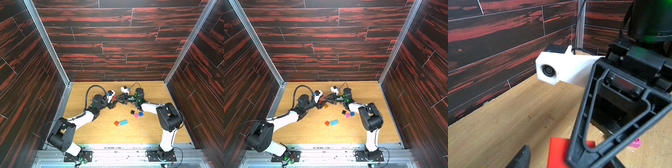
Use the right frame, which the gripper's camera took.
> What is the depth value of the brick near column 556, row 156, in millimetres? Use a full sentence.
Along the camera's viewing axis, the brick near column 556, row 156 is 83 millimetres out.
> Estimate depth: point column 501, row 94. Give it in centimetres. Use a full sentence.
Point column 501, row 94 sits 46.5 centimetres from the camera.
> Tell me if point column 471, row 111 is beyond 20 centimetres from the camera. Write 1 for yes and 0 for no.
1
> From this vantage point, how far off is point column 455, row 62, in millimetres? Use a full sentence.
Looking through the camera, point column 455, row 62 is about 323 millimetres away.
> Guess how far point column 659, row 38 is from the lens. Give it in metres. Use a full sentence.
The distance from the camera to point column 659, row 38 is 0.119 metres.
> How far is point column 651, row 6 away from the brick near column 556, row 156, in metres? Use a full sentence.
A straight line from point column 651, row 6 to the brick near column 556, row 156 would be 0.159 metres long.
